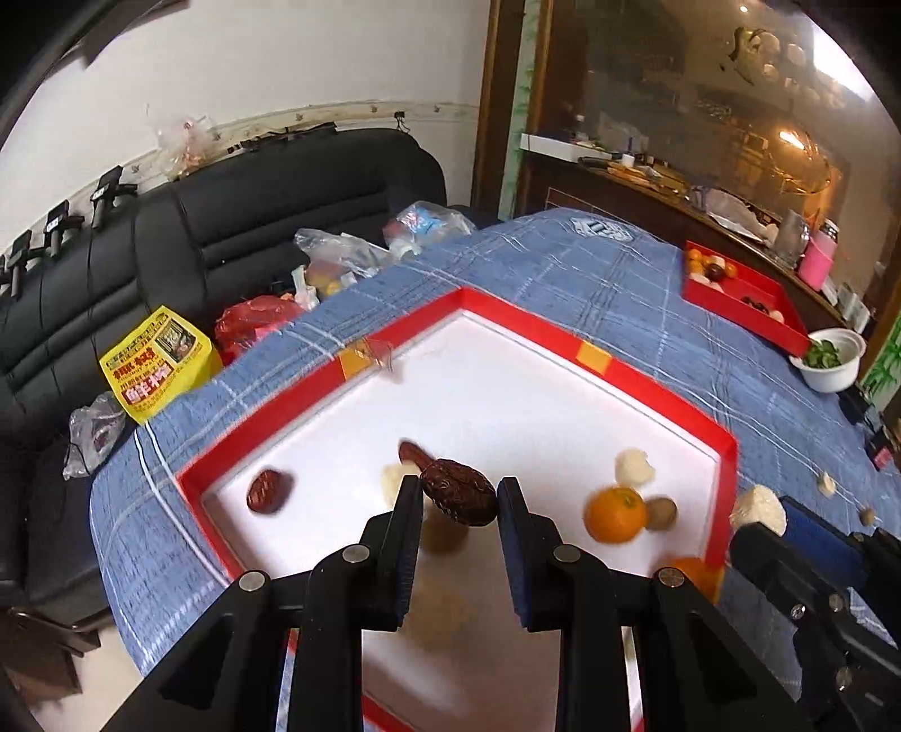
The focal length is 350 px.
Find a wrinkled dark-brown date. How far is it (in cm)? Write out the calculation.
Position in the image: (459, 499)
Endpoints: (445, 512), (476, 470)
Apparent size = sqrt((476 - 445)^2 + (512 - 470)^2) = 52 px
Real size ≈ 1.8 cm
Depth = focal length * real size / apparent size = 350 * 1.8 / 52 = 12.1 cm
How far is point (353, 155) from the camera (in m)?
0.869
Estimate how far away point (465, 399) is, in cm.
22.9
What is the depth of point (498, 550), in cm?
16.0
